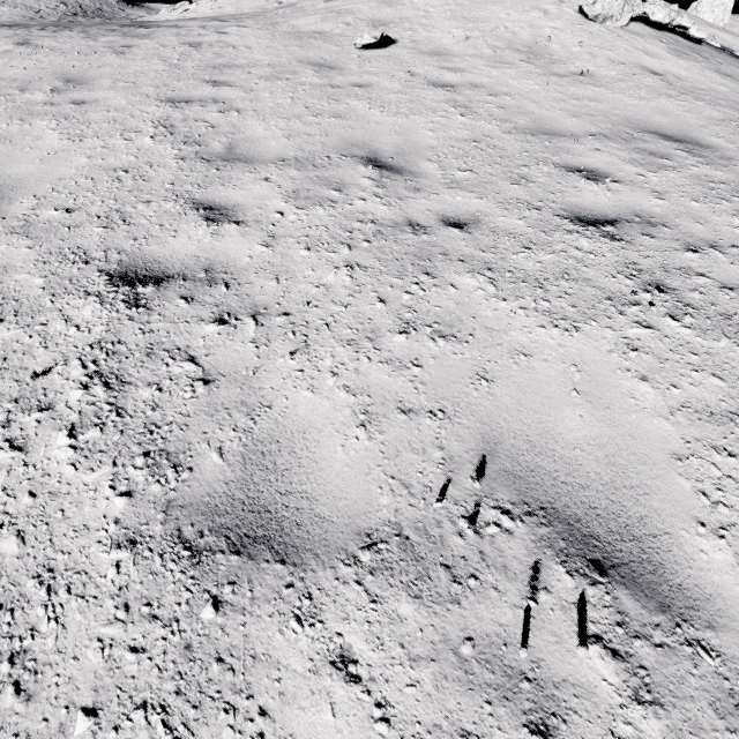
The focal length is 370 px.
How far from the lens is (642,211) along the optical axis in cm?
376

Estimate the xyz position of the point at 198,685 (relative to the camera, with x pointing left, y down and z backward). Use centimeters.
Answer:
(68, 126, -147)

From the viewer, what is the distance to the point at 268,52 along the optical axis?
7336mm

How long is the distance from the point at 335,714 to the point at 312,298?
2348mm

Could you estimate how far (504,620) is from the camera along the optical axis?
1634mm

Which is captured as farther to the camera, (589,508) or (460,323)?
(460,323)

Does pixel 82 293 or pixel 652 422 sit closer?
pixel 652 422

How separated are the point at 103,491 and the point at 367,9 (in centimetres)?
1178

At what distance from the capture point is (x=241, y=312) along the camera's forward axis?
270 cm

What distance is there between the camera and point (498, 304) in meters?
2.84

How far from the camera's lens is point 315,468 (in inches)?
79.4

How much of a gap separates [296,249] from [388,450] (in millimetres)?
1997

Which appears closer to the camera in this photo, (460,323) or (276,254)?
(460,323)

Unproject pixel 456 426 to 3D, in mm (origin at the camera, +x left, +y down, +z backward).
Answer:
(-519, 340, -2199)

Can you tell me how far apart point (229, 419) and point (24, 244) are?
268cm

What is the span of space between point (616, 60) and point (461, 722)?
9.96 metres

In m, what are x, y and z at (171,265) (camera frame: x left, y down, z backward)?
(1.62, -0.85, -3.02)

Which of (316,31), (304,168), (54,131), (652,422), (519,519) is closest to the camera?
(519,519)

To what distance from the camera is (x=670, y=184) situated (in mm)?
4156

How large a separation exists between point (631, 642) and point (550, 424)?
3.47 ft

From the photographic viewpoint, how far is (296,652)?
1541 mm

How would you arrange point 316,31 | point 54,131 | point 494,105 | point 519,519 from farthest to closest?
point 316,31 > point 494,105 > point 54,131 > point 519,519

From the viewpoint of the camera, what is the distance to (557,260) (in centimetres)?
320
